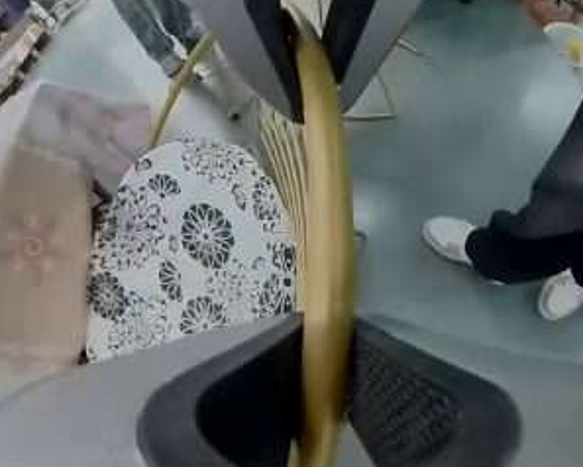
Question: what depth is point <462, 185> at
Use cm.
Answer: About 77.5 centimeters.

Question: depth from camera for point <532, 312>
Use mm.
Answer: About 638 millimeters.

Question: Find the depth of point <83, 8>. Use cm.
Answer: About 266.2 centimeters.

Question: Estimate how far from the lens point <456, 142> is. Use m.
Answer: About 0.806 meters.

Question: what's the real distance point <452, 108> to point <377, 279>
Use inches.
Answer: About 24.0 inches.

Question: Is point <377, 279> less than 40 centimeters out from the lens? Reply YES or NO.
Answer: NO.

